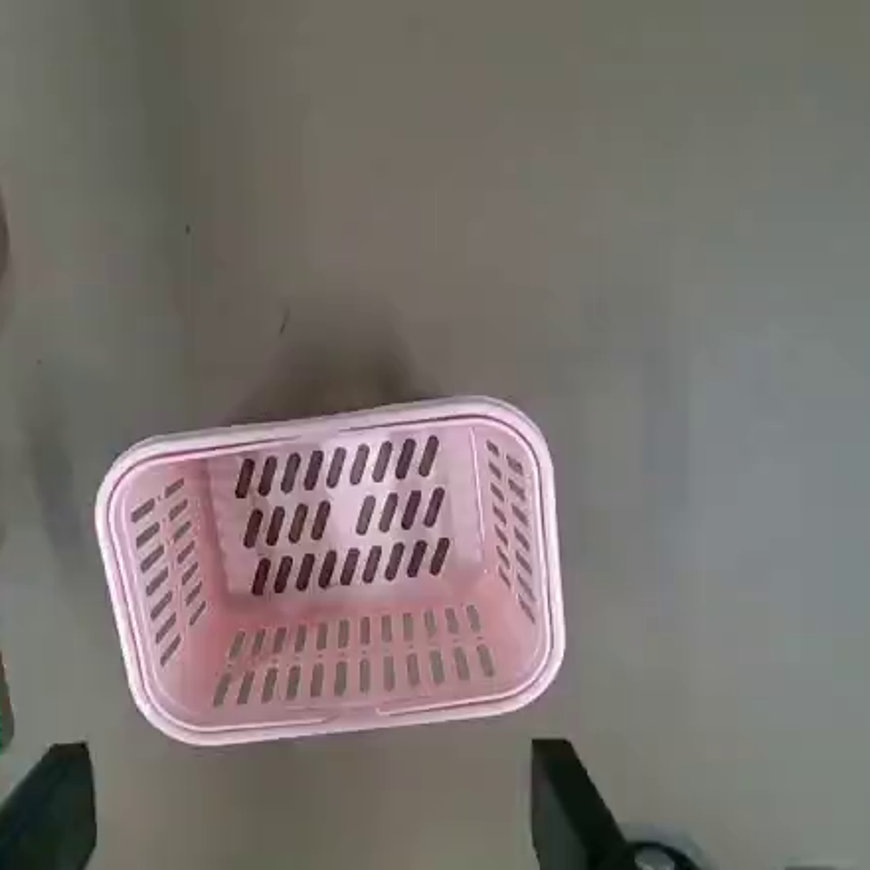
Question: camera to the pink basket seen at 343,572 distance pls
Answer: 62.5 cm

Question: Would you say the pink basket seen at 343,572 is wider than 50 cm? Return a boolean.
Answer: false

